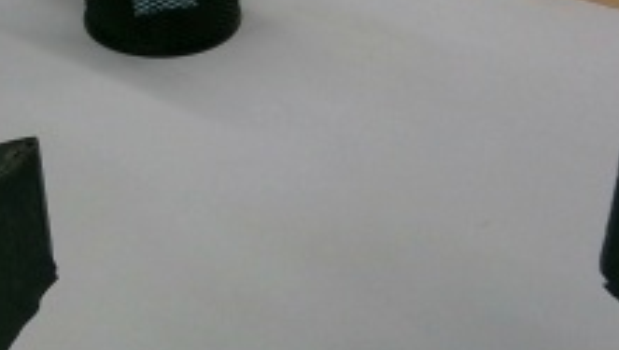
> How far do you reckon pixel 491,189 is from pixel 161,63? (in inches) Return JSON.
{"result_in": 6.3}
> How far off is pixel 51,63 from whoever took this picture? (in inches) Return JSON.
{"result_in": 11.0}
> camera to pixel 491,189 distance pls
(in inches) Return JSON.
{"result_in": 9.6}
> Please report the distance between the lens and pixel 491,102. (in inches) Return JSON.
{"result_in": 11.3}
> Between pixel 172,337 and pixel 161,63, what's closest to the camera? Return JSON.
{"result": "pixel 172,337"}
> What's the range from the camera to pixel 497,119? (in inches) Return JSON.
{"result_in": 10.9}
> Looking at this photo, what's the depth of pixel 544,233? (in inches) Return JSON.
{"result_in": 9.0}
> Pixel 544,233 to pixel 491,102, how far? (in inches) Return JSON.
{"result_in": 3.2}
